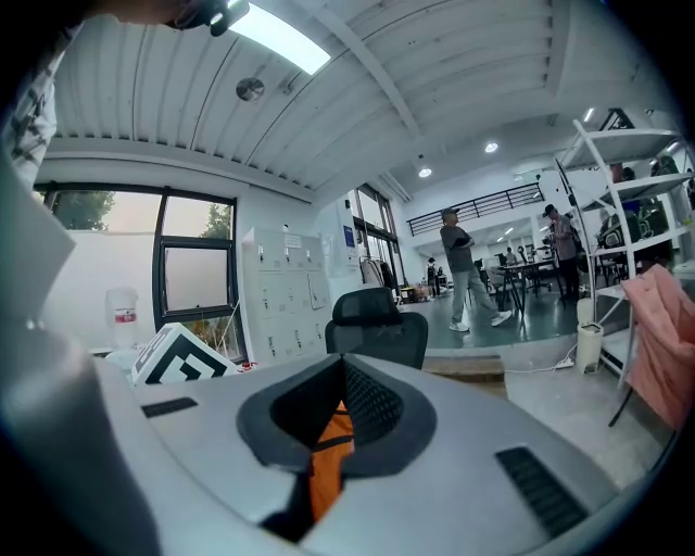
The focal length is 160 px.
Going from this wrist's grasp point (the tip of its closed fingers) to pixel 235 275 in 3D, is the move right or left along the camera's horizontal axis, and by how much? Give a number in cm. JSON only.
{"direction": "left", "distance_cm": 139.3}

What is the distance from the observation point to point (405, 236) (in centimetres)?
514.7

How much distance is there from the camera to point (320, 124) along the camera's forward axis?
55.67 inches

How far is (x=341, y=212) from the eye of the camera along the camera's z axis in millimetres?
3370

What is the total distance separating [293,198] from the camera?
2.476 m

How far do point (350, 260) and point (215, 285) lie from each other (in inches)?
92.42

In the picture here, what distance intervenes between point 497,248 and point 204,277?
24.069 feet

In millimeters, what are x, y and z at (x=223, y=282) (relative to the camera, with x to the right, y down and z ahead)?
(-1593, 102, 1831)

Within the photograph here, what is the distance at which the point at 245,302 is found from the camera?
1.631 meters

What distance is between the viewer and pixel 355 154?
1.956m

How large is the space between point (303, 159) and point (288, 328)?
6.983 ft

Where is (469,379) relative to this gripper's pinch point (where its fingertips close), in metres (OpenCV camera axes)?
(1.100, 0.876, 1.000)

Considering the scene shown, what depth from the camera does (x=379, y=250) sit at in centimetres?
479.8

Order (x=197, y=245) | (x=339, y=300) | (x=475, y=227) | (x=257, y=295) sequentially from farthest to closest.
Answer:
(x=475, y=227), (x=197, y=245), (x=257, y=295), (x=339, y=300)

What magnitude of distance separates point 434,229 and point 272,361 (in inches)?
206.64

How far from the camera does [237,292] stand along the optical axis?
1.826m

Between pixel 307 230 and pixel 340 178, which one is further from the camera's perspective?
pixel 307 230

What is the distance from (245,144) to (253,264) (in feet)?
4.716

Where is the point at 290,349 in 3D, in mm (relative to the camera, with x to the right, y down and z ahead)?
(-559, 742, 1513)

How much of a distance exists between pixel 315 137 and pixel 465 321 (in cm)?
333.2

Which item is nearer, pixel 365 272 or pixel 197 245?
pixel 197 245

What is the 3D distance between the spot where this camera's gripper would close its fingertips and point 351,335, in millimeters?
707

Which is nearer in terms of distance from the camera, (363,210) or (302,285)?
(302,285)

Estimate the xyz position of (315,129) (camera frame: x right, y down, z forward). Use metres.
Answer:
(-0.348, -1.639, 1.476)

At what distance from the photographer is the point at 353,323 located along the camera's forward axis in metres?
0.779

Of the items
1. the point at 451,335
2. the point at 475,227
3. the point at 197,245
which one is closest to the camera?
the point at 197,245

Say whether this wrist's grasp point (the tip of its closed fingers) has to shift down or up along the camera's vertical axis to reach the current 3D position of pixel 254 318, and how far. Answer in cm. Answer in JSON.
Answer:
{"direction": "down", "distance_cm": 38.2}
